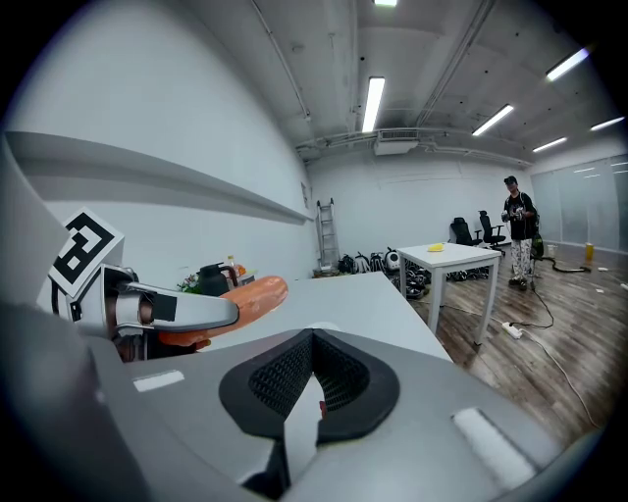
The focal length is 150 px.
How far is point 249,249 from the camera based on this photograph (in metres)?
1.322

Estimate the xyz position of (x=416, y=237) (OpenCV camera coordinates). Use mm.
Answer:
(2699, -399, 3439)

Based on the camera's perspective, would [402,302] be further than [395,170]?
No

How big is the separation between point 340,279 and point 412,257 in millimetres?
703

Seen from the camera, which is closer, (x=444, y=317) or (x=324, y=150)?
(x=444, y=317)

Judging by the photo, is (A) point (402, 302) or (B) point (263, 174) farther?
(B) point (263, 174)

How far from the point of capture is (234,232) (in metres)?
1.139

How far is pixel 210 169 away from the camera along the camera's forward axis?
2.424 ft

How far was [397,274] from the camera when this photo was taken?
2903 millimetres

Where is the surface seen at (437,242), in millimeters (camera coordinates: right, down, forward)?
(3326, -277, 3326)

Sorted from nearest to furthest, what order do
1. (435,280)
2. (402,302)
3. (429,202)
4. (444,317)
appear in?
(402,302) < (435,280) < (444,317) < (429,202)

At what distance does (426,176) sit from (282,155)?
3.780 meters

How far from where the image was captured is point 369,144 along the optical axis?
11.021ft

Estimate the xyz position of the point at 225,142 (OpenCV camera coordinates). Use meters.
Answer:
(-0.670, -0.835, 0.867)

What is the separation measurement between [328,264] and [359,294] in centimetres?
296.9

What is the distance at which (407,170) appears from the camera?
331.3 centimetres

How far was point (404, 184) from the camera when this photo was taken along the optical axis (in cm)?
337.6

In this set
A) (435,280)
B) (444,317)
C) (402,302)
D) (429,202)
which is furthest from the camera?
(429,202)

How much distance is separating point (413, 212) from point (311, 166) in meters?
3.049

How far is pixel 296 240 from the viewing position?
2.604 meters

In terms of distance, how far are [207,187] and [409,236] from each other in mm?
4172

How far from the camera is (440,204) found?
10.498 ft

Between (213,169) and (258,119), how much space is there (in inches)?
49.58
